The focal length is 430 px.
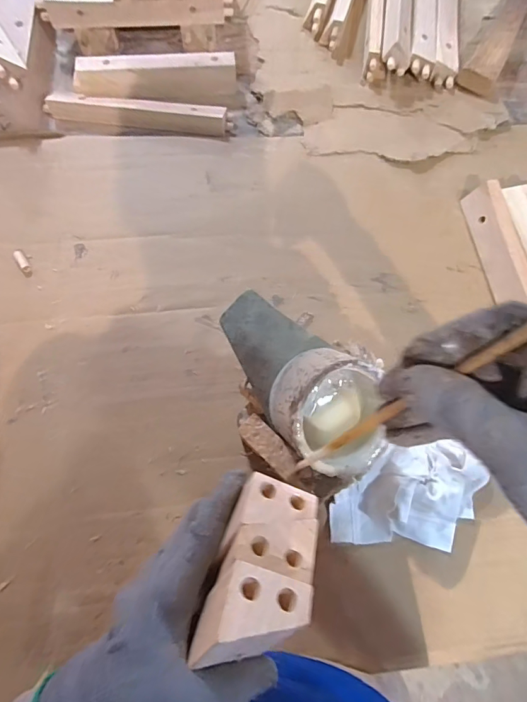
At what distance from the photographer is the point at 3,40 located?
0.563 meters

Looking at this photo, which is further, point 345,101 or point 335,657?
point 345,101

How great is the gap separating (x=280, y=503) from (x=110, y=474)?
294 mm

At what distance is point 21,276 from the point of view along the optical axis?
530 millimetres

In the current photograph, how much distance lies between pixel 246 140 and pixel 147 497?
49.7 centimetres

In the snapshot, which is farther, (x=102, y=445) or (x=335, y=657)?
(x=102, y=445)

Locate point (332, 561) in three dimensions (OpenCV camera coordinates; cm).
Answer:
(7.1, 21.6, 43.9)

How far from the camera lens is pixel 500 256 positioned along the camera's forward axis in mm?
541

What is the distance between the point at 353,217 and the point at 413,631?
474 millimetres

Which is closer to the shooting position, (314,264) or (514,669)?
(314,264)

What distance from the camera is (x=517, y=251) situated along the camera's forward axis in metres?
0.529

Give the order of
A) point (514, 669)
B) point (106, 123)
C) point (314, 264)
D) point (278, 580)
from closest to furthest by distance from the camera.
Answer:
point (278, 580) → point (314, 264) → point (106, 123) → point (514, 669)

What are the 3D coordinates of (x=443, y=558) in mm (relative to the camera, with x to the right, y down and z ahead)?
(185, 212, 439)

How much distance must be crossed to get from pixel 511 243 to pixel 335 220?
21.9cm

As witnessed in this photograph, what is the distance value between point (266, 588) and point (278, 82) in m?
0.693

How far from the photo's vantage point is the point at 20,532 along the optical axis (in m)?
0.441

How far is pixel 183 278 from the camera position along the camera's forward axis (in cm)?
53.9

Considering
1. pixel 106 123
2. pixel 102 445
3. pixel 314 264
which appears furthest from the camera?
pixel 106 123

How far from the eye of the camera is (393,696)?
0.432 m

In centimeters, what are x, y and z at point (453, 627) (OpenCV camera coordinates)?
(18.7, 27.2, 42.0)

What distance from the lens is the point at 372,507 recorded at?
44.8cm

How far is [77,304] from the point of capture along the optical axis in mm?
522

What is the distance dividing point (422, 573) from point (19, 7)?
909 mm
